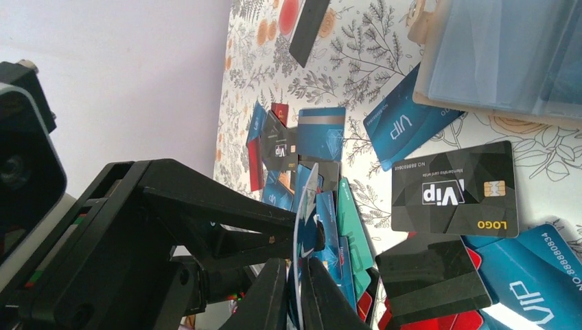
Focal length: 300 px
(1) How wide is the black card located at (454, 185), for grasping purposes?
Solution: 53 mm
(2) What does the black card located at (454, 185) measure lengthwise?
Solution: 83 mm
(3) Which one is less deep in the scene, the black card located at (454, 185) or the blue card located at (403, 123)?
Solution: the black card
